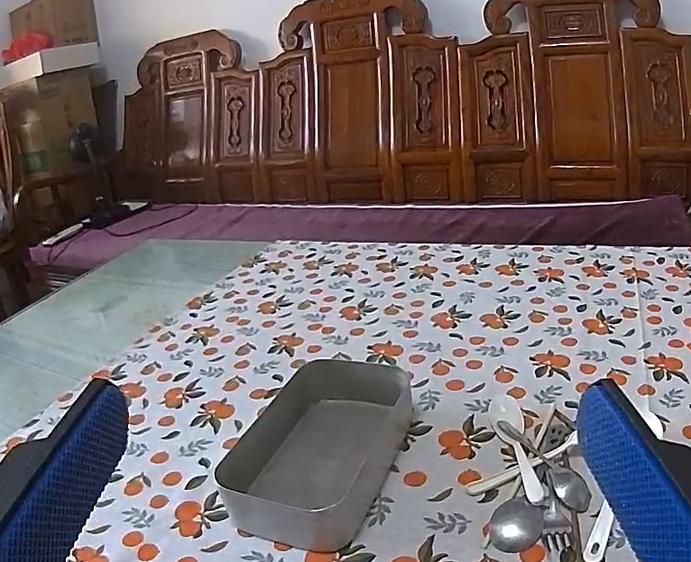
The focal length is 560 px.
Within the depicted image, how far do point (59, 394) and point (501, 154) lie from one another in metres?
1.310

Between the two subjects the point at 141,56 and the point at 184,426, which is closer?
the point at 184,426

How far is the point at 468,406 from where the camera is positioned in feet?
1.886

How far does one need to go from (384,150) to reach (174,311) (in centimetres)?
100.2

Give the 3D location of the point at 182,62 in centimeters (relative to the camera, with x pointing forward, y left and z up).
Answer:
(197.6, 63.8, 83.8)

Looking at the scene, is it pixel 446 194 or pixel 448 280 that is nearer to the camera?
pixel 448 280

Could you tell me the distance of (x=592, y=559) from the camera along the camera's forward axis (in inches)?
14.01

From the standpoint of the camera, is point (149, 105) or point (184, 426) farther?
point (149, 105)

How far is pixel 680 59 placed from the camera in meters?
1.251

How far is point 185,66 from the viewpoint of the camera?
77.77 inches

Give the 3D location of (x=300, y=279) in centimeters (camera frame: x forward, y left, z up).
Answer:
(95.6, 7.7, 0.3)

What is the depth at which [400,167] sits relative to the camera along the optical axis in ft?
5.514

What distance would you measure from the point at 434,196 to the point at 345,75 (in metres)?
0.491

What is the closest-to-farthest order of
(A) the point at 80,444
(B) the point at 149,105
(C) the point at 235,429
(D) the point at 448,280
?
(A) the point at 80,444 → (C) the point at 235,429 → (D) the point at 448,280 → (B) the point at 149,105

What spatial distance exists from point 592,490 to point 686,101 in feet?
4.254

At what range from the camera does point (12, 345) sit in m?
0.839

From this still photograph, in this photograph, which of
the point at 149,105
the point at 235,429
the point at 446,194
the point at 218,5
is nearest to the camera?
the point at 235,429

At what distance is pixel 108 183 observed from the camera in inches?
83.74

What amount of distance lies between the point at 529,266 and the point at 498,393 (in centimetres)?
34.6

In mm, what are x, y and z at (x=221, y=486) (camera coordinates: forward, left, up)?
(432, 102, -172)

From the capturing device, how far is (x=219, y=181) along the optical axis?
2.000 meters

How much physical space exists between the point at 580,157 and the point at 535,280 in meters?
0.796

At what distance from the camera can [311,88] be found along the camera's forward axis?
1.767m
